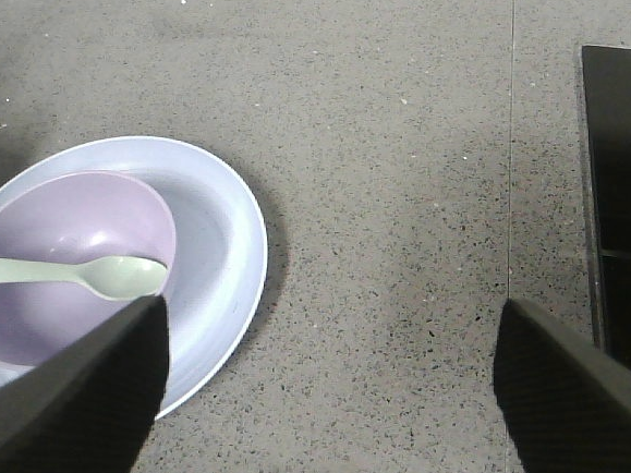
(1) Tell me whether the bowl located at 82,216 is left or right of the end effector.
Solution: Left
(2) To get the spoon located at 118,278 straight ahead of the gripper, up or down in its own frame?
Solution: Down
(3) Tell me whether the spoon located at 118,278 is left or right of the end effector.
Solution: Left
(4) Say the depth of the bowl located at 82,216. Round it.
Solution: 40 centimeters
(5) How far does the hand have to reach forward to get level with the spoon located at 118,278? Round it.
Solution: 22 centimeters
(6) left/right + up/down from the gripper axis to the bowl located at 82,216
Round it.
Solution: Left: 19 centimeters, down: 8 centimeters
